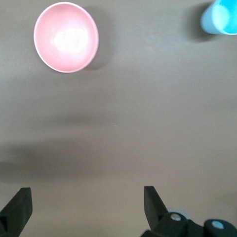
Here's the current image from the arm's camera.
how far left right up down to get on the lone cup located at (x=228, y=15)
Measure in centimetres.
27.3 centimeters right, 24.3 centimeters up

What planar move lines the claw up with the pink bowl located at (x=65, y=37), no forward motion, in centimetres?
6.6 centimeters left, 21.0 centimeters up

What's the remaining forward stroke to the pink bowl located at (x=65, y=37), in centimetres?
28.9 centimeters

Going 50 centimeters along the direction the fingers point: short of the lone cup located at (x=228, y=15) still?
No

